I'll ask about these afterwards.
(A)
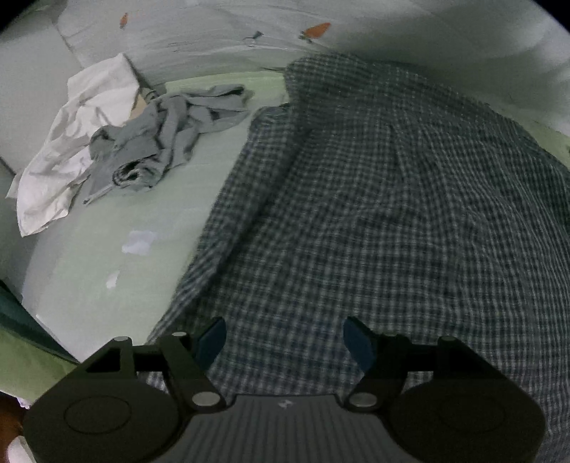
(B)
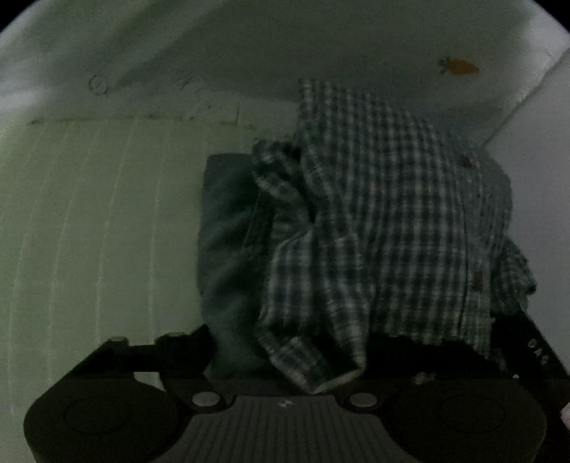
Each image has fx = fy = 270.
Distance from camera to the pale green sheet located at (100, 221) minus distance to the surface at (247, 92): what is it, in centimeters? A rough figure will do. -9 centimeters
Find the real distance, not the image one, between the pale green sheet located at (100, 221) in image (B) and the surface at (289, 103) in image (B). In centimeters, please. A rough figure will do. 23 centimeters
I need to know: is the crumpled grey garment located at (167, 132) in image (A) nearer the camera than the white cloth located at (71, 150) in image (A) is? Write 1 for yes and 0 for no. 1
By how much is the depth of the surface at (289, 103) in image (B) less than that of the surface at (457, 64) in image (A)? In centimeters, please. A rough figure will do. 8 centimeters
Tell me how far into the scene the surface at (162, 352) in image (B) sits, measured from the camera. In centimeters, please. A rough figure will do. 8 centimeters
